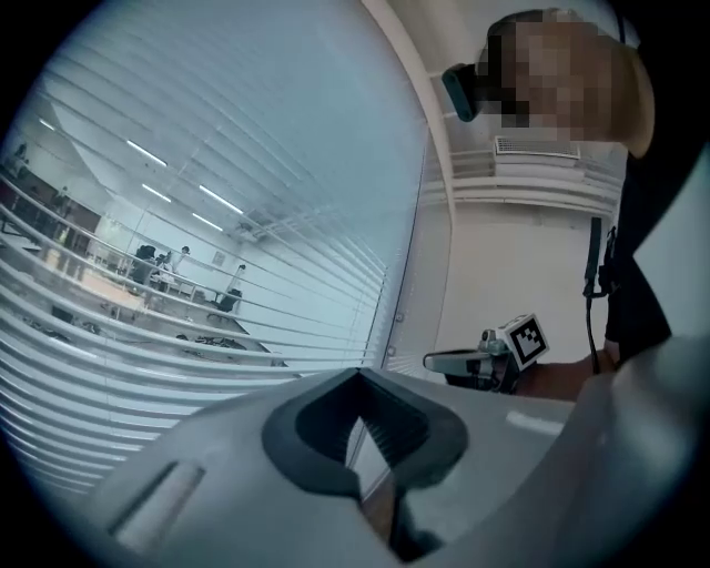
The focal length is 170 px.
Prompt: Distance of the point at [457, 374] from the lens, in mm?
Response: about 216 mm

Prompt: From the camera's point of view, is the point at [488, 156] or the point at [492, 343] farther away?
Response: the point at [488, 156]

Prompt: The point at [446, 340] or the point at [286, 161], farther from camera?
Response: the point at [446, 340]

Prompt: Do you think the point at [388, 243] or the point at [475, 298] is closer to the camera?
Response: the point at [388, 243]

Prompt: distance the point at [457, 374] and the point at [388, 243]
Report lengths in mm.
Response: about 375 mm

Prompt: I want to know how far the point at [446, 340] is from the point at [475, 298]. Report lengths in mm.
Response: about 482 mm

